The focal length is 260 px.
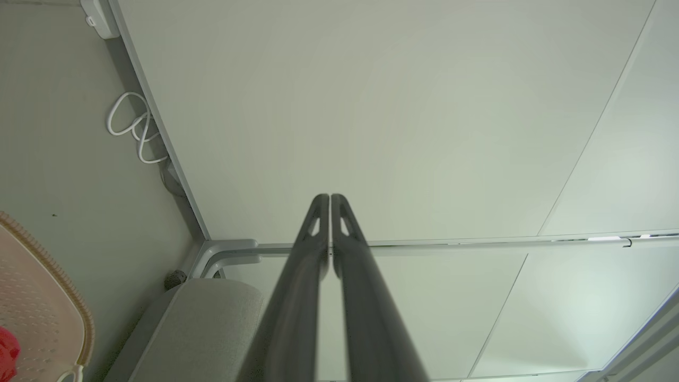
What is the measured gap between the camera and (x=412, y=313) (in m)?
1.122

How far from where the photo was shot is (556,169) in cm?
74.7

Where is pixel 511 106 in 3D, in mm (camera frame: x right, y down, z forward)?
(438, -195, 650)

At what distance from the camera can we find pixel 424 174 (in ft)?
2.494

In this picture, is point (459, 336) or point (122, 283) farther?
point (459, 336)

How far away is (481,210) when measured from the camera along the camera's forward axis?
831mm

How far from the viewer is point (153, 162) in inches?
28.71

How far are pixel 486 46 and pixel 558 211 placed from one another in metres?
0.609

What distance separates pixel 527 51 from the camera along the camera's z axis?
1.907ft

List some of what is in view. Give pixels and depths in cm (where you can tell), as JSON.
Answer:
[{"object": "basket", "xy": [32, 296]}, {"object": "seat", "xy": [212, 319], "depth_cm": 58.0}, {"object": "clothing", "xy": [6, 345]}]

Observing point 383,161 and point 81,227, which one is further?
point 383,161

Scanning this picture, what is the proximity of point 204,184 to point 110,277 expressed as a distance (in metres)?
0.318

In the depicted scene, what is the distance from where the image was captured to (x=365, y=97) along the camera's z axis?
638 mm

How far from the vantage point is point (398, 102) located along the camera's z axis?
646mm

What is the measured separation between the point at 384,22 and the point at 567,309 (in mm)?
1384

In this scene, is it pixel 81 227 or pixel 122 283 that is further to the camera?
pixel 122 283

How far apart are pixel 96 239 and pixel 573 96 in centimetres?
117.9

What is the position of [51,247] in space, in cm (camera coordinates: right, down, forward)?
(-53.3, 12.0, 44.9)
